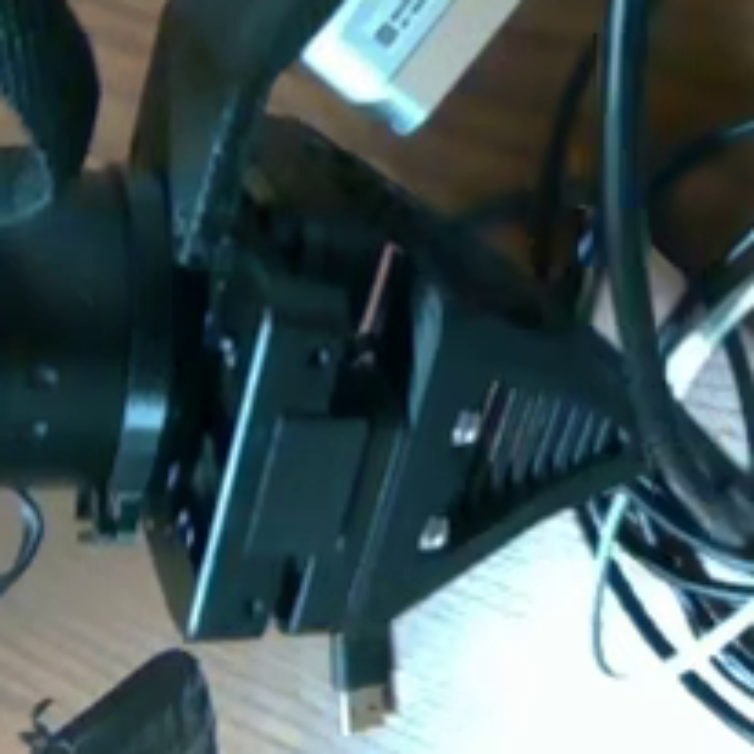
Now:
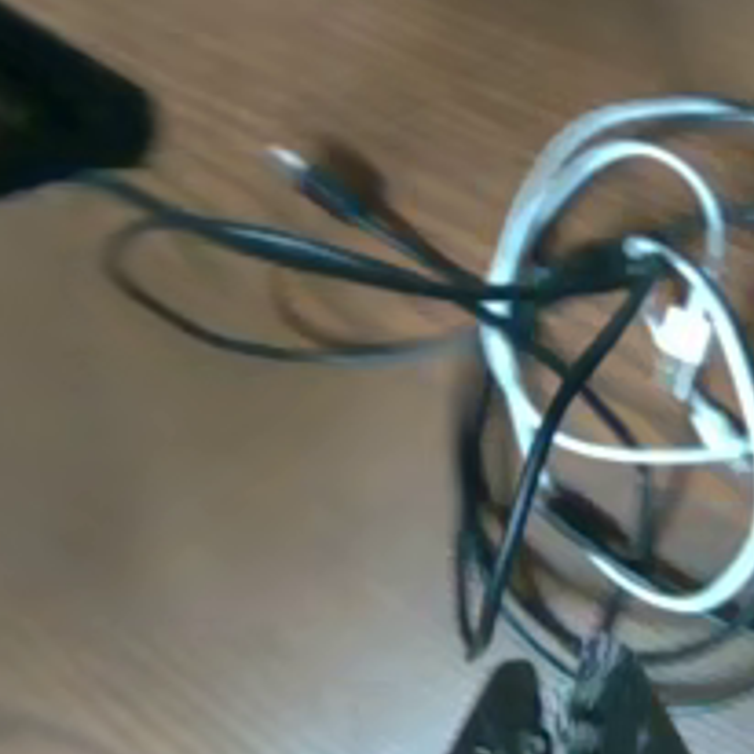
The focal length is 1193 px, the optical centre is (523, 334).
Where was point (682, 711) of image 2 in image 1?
hidden
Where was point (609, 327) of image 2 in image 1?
hidden
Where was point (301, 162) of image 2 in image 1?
out of view
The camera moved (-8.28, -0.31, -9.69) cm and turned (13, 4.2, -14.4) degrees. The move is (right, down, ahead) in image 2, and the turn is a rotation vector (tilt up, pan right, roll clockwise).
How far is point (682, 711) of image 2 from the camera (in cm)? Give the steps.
Match in image 1: hidden, so can't triangulate
Estimated depth ≈ 38.6 cm
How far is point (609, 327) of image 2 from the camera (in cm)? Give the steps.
Match in image 1: hidden, so can't triangulate
Estimated depth ≈ 42.0 cm
